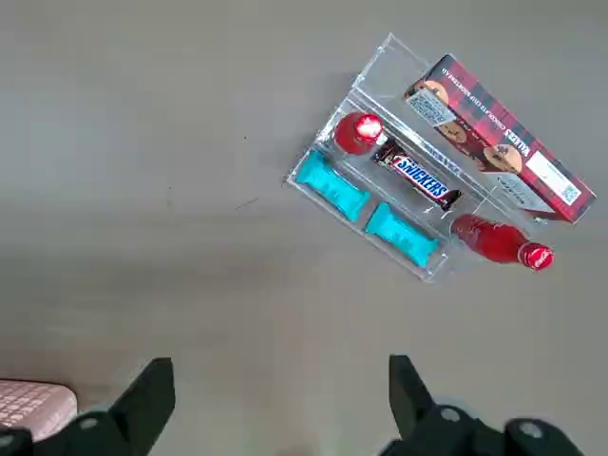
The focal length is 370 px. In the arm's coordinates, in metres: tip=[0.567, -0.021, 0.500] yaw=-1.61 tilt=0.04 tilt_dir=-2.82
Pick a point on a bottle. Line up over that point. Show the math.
Bottle: pixel (501, 242)
Where the gripper would land: (297, 218)
Gap right in the image ≈ 0.249 m
Gap up in the image ≈ -0.007 m
Image right, in the arm's axes = (cos(yaw), sin(yaw)) = (cos(-1.61), sin(-1.61)) = (-0.039, -0.999)
Image up, in the arm's axes = (-sin(yaw), cos(yaw)) = (0.999, -0.039)
Move = gap right · image right + gap up · image up = 0.249 · (-0.039, -0.999) + (-0.007) · (0.999, -0.039) = (-0.017, -0.248) m
Goal = tip + move = (0.567, -0.021) + (-0.017, -0.248) = (0.550, -0.269) m
Distance to move = √((-0.017)² + (-0.248)²) = 0.249 m
Lined up to begin with (within 0.02 m)? 0.249 ≥ 0.02, so no
